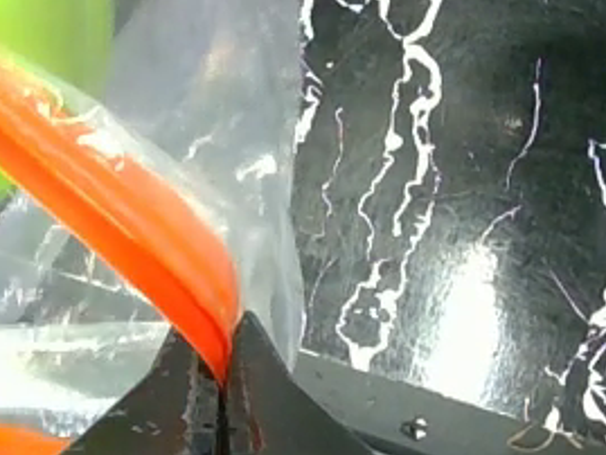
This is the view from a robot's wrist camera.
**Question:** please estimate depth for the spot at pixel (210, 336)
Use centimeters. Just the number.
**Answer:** 12.1

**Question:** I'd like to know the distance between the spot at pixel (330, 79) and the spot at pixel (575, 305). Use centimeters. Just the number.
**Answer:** 14.0

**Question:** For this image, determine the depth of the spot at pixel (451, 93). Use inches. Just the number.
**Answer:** 14.8

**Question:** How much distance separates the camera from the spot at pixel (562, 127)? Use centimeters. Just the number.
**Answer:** 36.7

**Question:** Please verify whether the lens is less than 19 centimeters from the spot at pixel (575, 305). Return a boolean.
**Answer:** False

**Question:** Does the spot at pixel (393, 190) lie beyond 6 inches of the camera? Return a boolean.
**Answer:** True

